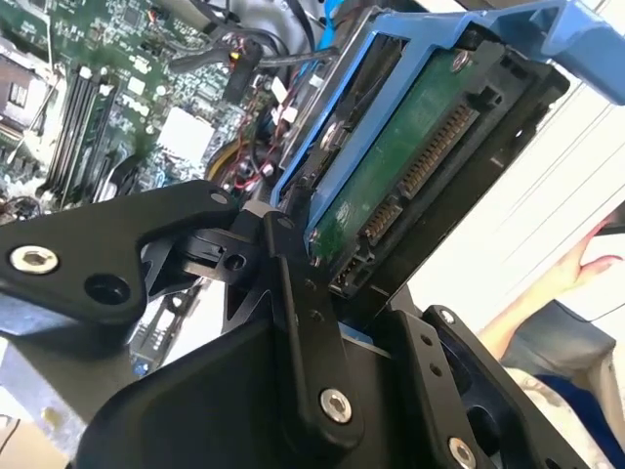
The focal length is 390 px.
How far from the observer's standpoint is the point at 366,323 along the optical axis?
0.115 m

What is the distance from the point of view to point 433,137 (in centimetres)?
9.4

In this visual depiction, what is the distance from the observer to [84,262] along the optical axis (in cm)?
6.9

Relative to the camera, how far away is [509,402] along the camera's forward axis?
92mm

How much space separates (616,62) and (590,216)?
0.500 meters

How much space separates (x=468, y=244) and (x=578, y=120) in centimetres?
17.9

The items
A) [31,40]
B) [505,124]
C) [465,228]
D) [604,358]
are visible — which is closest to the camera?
[505,124]

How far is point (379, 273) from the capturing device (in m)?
0.108

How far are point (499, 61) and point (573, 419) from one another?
3.055 ft

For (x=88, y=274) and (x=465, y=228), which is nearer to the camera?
(x=88, y=274)

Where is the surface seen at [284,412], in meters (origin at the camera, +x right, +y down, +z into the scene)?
(-0.004, 0.031, 0.066)

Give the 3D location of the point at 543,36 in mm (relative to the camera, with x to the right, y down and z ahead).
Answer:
(49, -41, 81)

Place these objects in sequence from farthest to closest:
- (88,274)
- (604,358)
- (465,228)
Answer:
(604,358)
(465,228)
(88,274)

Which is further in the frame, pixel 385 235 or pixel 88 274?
pixel 385 235

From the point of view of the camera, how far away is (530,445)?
8.2cm

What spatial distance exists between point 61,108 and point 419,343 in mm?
433

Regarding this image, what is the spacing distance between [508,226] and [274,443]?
0.488 meters

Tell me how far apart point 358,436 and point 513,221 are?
48.1 cm

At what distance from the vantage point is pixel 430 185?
9.7 cm

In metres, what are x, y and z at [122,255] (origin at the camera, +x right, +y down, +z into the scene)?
(-0.037, 0.004, 0.075)

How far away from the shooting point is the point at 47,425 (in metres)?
0.062

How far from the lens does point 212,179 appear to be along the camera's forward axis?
34.6 cm

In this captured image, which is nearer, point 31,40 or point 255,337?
point 255,337
